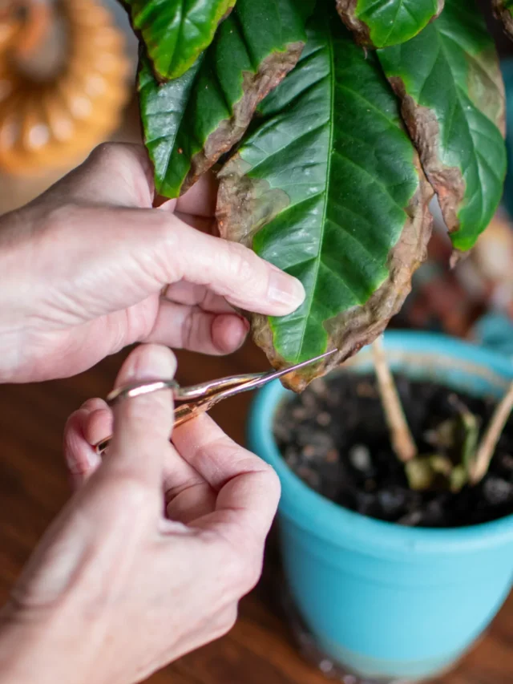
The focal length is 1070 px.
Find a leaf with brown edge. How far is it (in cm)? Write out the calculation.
Location: (329, 203)
Opposite edges: (323, 373), (329, 14)
Size in the image = √((329 − 323)² + (373 − 14)²) = 359 px
True size ≈ 14.1 cm
Depth = focal length × true size ÷ size in the image = 1070 × 14.1 ÷ 359 = 42.0 cm
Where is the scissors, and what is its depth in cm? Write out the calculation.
Location: (201, 392)
Opposite edges: (95, 447), (333, 351)
Size in the image = √((333 − 95)² + (447 − 351)²) = 257 px
True size ≈ 10.5 cm
Depth = focal length × true size ÷ size in the image = 1070 × 10.5 ÷ 257 = 43.7 cm
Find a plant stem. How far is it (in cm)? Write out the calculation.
Location: (393, 406)
Opposite edges: (375, 341), (407, 461)
Size in the image = √((407 − 375)² + (461 − 341)²) = 124 px
True size ≈ 6.7 cm
Depth = focal length × true size ÷ size in the image = 1070 × 6.7 ÷ 124 = 57.8 cm
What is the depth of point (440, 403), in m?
0.635
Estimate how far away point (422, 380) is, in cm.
64.9
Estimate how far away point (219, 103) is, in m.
0.405
